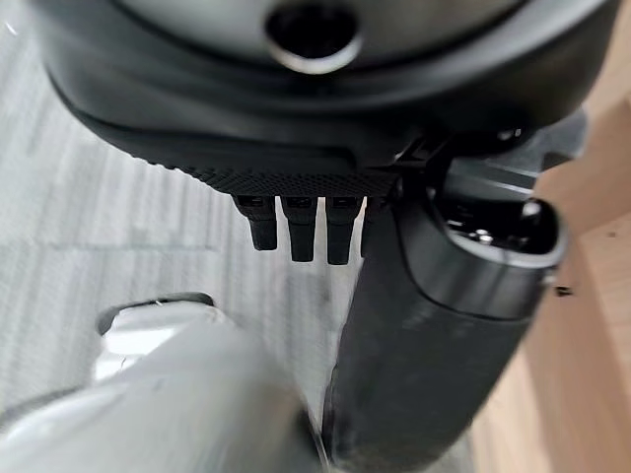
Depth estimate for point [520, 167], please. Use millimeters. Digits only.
58
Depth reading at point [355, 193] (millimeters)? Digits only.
85
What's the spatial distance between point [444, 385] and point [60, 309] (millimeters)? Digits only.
758
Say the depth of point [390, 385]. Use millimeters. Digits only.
72
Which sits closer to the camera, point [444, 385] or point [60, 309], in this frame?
point [444, 385]
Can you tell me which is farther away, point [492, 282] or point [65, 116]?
point [65, 116]
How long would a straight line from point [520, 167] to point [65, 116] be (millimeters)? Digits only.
1028
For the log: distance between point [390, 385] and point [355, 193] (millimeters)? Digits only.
51
